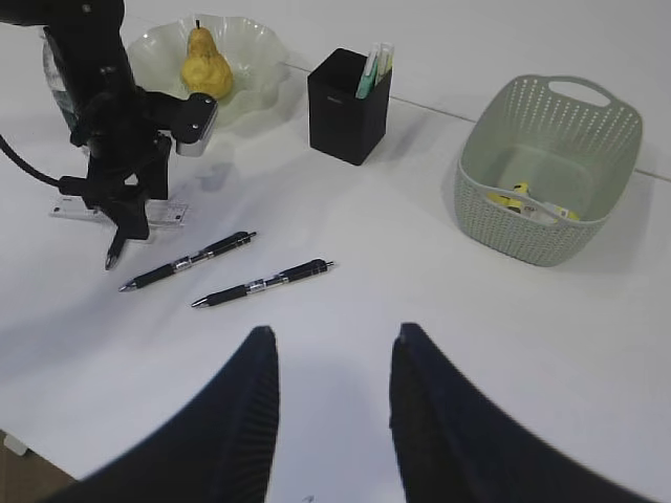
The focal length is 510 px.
[request] With columns numbered from the right edge, is the column shift that would bring the yellow pear to the centre positive or negative?
[reply] negative
[request] Is less or more of the yellow pear found on the photo's left half than on its right half?
[reply] more
